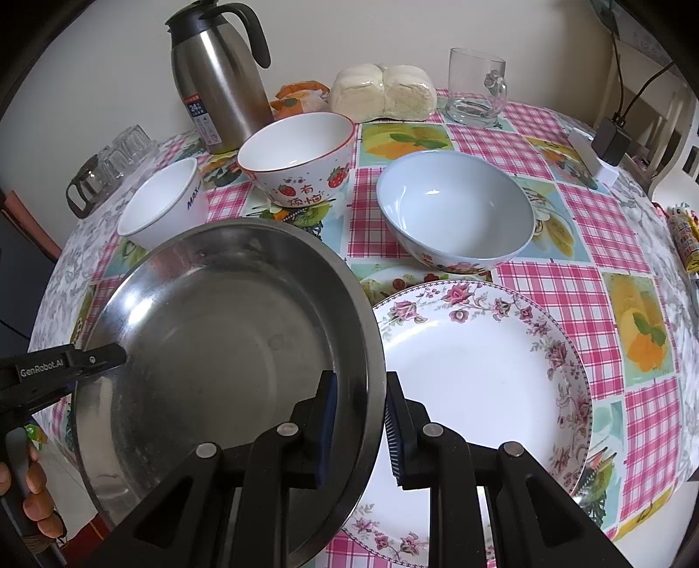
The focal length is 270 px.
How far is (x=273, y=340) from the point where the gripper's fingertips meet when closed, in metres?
0.057

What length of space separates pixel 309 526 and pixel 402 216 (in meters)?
0.209

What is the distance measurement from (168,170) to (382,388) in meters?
0.344

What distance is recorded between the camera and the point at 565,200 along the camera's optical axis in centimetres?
22.4

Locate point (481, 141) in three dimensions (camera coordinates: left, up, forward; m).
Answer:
(-0.169, 0.221, 0.277)

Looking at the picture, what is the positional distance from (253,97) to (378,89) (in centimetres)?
19.0

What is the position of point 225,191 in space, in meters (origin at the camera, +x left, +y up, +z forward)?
(0.162, 0.148, 0.289)

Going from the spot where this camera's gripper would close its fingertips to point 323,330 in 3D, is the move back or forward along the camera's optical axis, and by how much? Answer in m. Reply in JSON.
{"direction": "forward", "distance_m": 0.020}

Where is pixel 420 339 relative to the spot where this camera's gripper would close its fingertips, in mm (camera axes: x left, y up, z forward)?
(-43, 16, 45)

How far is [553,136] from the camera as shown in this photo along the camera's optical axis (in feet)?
0.945

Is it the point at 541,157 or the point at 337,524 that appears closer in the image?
the point at 337,524

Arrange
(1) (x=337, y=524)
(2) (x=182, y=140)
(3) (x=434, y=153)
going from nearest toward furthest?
(1) (x=337, y=524)
(3) (x=434, y=153)
(2) (x=182, y=140)

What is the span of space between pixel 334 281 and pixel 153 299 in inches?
5.87

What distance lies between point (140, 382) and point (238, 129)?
0.370m

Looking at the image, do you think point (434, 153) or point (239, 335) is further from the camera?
point (434, 153)

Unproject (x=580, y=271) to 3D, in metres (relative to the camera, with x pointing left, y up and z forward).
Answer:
(-0.214, 0.034, 0.186)

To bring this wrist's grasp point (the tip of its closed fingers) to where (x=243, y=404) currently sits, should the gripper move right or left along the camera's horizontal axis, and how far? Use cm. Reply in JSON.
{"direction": "left", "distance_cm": 6.4}

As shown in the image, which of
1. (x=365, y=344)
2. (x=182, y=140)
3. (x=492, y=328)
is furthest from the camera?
(x=182, y=140)

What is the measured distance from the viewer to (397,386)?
4.01 inches

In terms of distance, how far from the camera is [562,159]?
0.847 ft

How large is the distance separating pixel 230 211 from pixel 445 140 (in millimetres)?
277

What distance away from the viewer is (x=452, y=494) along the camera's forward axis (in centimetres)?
5.0

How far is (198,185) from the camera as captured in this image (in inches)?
9.15

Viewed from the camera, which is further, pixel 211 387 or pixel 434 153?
pixel 434 153

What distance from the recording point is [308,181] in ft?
0.680

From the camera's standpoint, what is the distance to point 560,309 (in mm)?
176

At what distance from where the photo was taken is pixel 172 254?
6.49 inches
